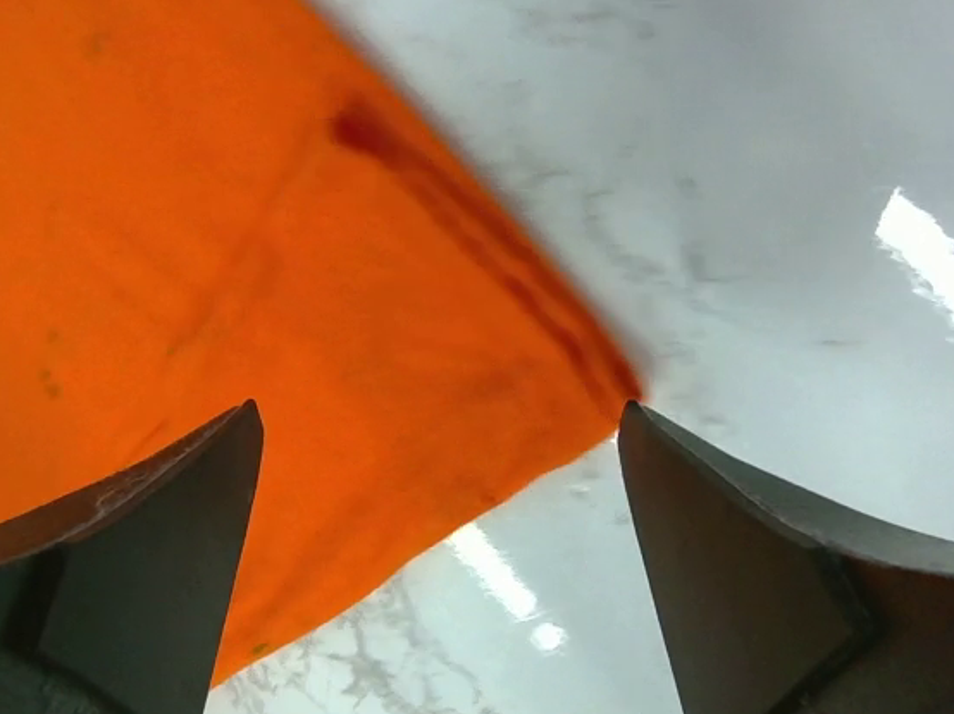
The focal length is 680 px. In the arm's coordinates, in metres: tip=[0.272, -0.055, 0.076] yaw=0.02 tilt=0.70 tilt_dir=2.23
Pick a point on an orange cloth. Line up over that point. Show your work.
Orange cloth: pixel (176, 214)
Going straight down, the gripper lands at: (538, 333)
Offset right in the picture ≈ -0.145 m
Offset up in the picture ≈ 0.028 m
Picture right, in the arm's axes = (cos(yaw), sin(yaw)) = (cos(0.02), sin(0.02)) = (1.000, 0.020)
Picture up, in the arm's axes = (-sin(yaw), cos(yaw)) = (-0.020, 1.000)
Move = offset right · picture right + offset up · picture up = -0.145 · (1.000, 0.020) + 0.028 · (-0.020, 1.000) = (-0.146, 0.025) m
Goal = tip + move = (0.272, -0.055) + (-0.146, 0.025) = (0.126, -0.030) m
Length of the move = √((-0.146)² + 0.025²) = 0.148 m
Already lined up (within 0.02 m)? 0.148 ≥ 0.02, so no
